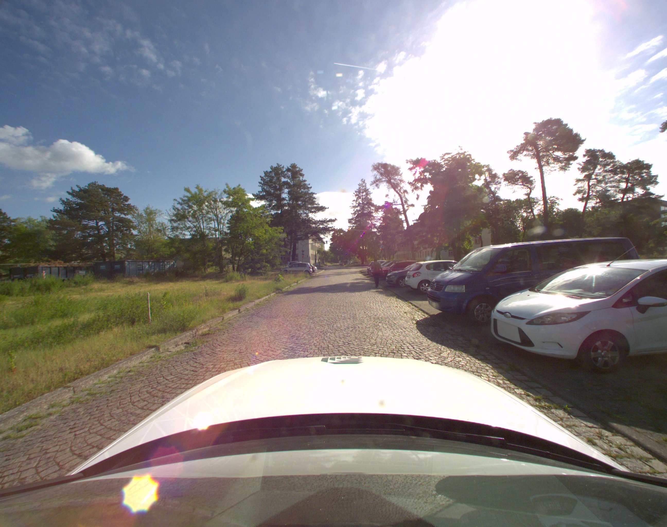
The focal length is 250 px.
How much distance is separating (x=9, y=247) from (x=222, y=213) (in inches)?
2362

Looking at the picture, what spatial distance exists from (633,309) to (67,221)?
66747 millimetres

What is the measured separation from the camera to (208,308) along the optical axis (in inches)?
307

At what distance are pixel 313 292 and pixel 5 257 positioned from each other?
3151 inches

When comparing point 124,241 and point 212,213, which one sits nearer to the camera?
point 212,213

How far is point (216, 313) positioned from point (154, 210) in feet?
199

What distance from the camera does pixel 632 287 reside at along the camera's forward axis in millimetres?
4397

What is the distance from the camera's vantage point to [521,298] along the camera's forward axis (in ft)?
14.4

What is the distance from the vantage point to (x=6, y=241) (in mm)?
54761

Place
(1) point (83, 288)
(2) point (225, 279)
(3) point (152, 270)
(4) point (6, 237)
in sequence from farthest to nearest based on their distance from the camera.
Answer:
(4) point (6, 237)
(3) point (152, 270)
(2) point (225, 279)
(1) point (83, 288)

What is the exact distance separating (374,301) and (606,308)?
6.33m

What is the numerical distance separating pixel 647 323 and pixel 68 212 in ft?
227

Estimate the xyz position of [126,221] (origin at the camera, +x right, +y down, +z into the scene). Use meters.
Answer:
(-42.36, -7.91, 50.05)

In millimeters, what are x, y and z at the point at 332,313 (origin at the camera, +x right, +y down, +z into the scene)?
(-173, 1486, 7305)

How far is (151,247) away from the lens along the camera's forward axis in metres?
51.9

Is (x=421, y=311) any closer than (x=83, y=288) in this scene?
Yes

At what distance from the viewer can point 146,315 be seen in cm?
615

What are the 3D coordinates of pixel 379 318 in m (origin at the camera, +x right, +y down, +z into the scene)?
(1.14, 1.51, 6.81)

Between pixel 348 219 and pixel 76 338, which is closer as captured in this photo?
pixel 76 338

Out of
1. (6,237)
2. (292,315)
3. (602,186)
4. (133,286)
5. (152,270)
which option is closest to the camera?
(292,315)

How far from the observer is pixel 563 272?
481 cm

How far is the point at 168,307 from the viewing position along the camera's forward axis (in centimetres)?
711

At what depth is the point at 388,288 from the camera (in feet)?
46.2
